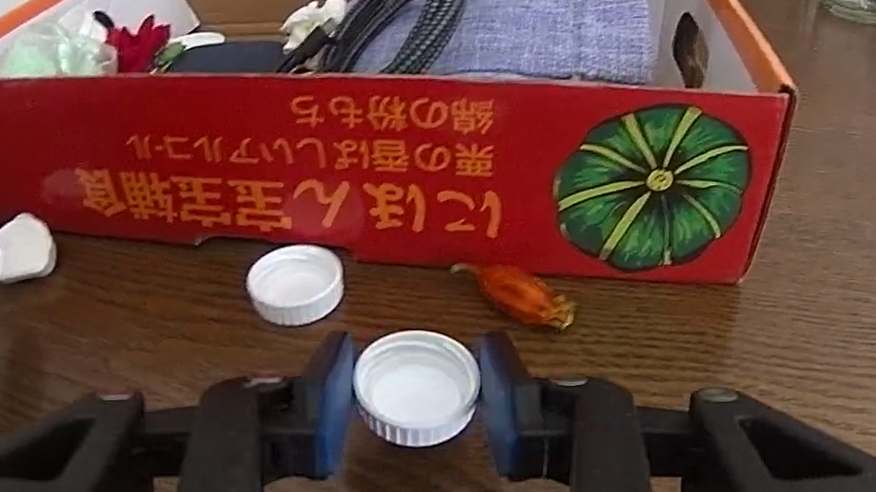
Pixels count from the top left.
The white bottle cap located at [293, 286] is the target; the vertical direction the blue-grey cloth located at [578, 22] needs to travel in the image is down.
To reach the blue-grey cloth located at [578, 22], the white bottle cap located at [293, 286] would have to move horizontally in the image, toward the right.
